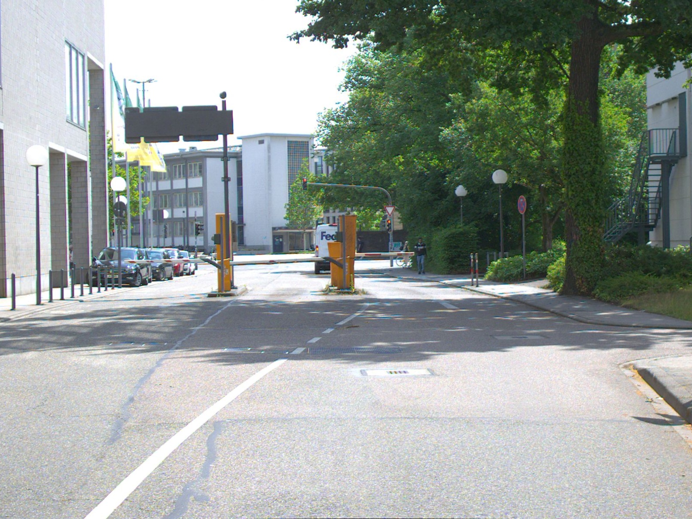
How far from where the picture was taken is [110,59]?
61.7 m

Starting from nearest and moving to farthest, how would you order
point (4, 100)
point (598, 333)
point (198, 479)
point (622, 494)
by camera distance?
point (622, 494) → point (198, 479) → point (598, 333) → point (4, 100)

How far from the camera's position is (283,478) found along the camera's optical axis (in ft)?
30.7

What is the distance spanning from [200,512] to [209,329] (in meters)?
16.8

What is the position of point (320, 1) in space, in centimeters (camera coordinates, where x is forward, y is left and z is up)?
(3360, 58, 580)

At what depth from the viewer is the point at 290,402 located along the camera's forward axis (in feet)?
45.5

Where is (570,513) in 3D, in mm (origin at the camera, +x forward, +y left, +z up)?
(8069, -1222, -1374)

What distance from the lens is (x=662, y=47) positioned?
37381mm

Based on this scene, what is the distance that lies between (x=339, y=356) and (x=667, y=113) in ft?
133

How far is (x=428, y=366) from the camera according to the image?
17.8 meters

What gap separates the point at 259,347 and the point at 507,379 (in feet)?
18.3

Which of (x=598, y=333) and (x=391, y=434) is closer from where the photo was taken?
(x=391, y=434)

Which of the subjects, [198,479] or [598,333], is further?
[598,333]

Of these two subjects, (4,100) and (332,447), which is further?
(4,100)

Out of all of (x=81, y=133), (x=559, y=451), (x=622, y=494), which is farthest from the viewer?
(x=81, y=133)

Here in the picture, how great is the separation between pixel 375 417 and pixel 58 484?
3973mm

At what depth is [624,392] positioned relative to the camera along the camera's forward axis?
48.7 feet

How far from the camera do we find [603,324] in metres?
25.8

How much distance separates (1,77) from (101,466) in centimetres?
3221

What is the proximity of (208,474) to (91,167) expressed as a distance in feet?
165

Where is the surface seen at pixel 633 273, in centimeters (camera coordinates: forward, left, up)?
(3380, -657, -31)

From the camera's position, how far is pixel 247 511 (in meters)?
8.28

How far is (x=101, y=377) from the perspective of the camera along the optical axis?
54.8 ft
